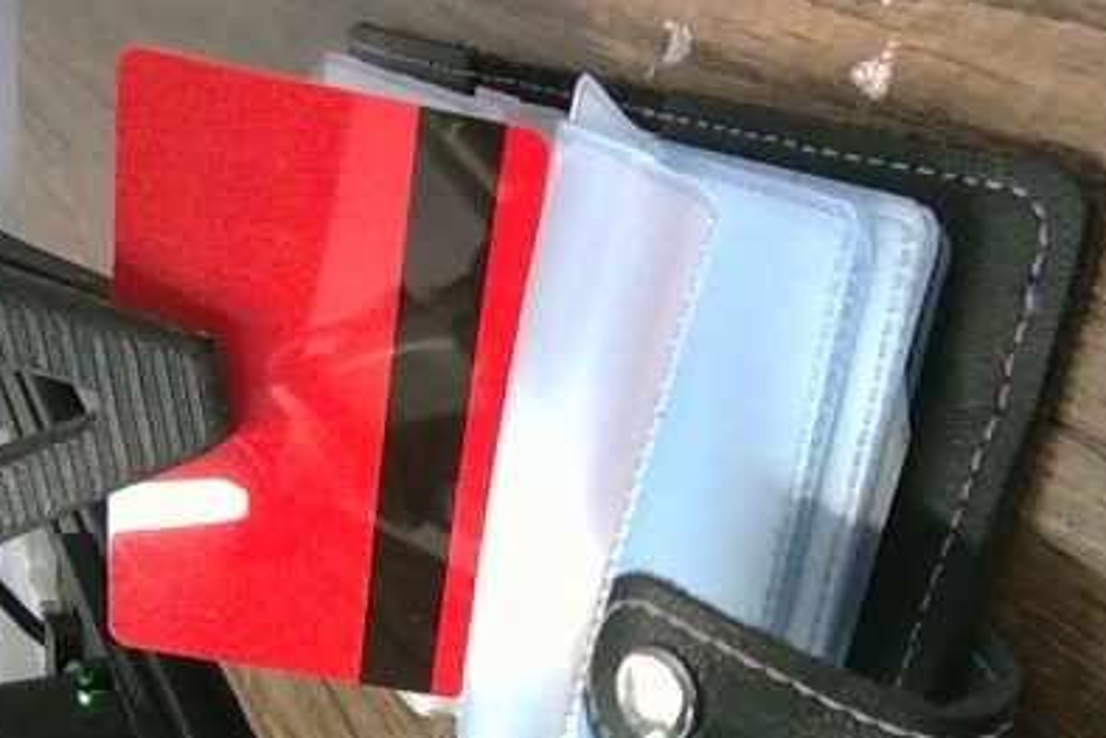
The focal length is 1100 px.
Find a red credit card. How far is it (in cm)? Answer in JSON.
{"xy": [346, 234], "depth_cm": 14.3}
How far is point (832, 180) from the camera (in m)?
0.107
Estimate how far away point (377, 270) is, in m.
0.144
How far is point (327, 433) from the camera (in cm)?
15.1
